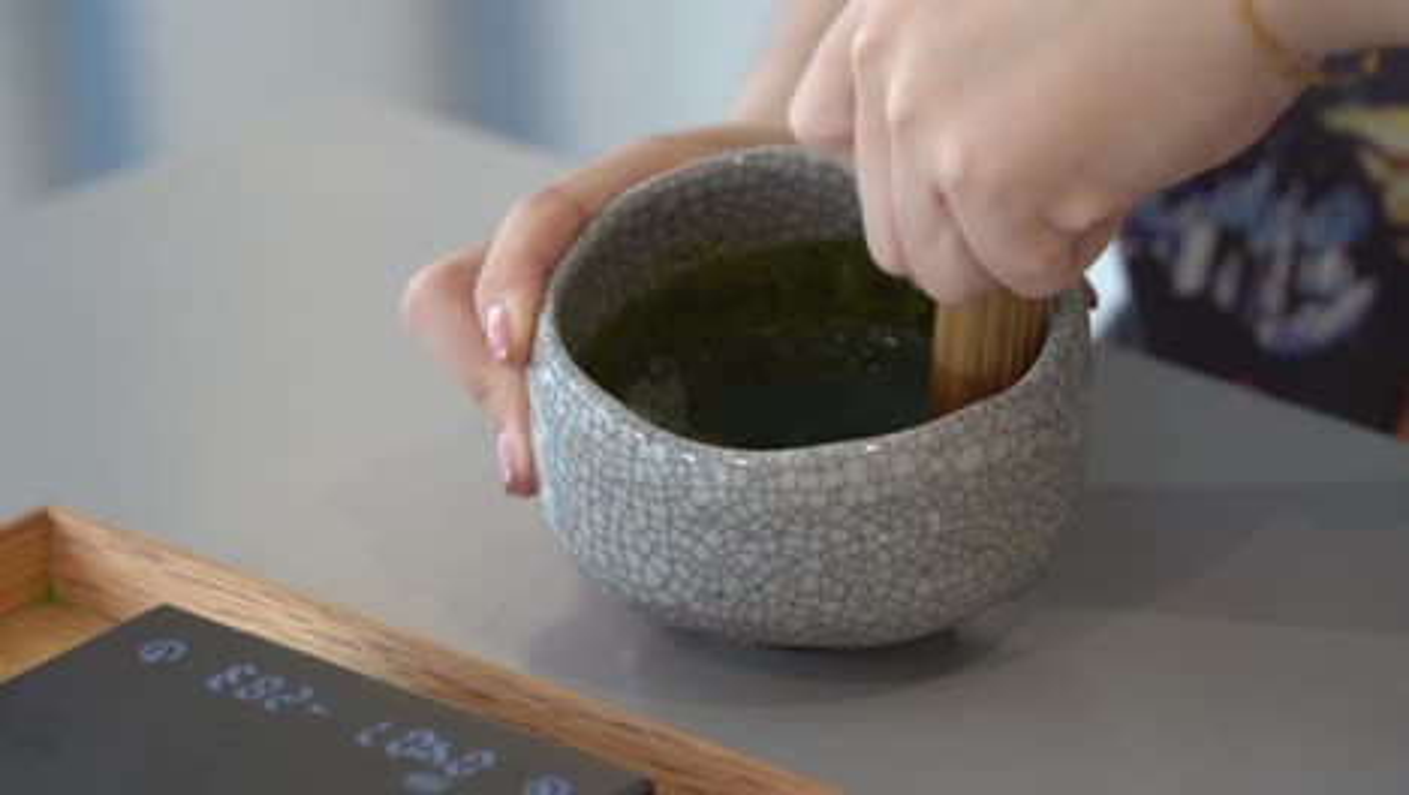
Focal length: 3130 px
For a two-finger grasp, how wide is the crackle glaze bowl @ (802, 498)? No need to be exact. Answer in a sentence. The span of the crackle glaze bowl @ (802, 498) from edge to edge is 0.12 m.
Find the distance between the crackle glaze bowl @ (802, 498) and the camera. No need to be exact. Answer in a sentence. The camera's distance to the crackle glaze bowl @ (802, 498) comes out to 0.66 m.
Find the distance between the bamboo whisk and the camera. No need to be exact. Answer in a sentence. Seen from the camera, the bamboo whisk lies at a depth of 0.69 m.
